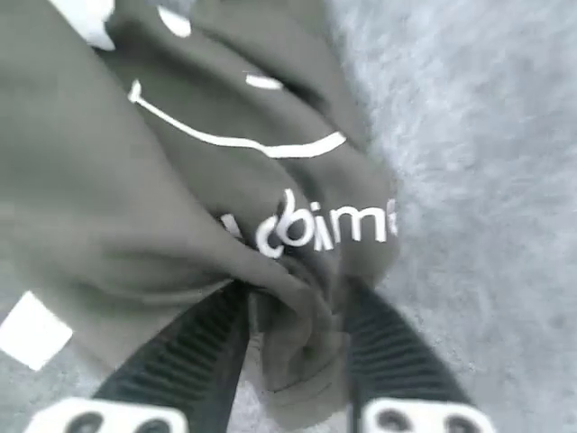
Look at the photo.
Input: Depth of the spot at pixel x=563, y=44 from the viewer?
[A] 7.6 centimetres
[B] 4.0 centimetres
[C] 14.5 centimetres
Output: C
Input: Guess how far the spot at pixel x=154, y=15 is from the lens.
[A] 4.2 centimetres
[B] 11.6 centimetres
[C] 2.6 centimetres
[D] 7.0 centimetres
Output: B
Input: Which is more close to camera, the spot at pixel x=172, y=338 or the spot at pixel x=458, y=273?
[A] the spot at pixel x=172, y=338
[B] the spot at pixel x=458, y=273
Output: A
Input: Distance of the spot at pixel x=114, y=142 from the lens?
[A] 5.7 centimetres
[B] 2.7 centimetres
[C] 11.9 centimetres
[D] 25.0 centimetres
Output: C
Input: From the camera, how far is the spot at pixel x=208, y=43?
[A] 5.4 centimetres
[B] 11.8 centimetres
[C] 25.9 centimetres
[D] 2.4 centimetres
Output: B
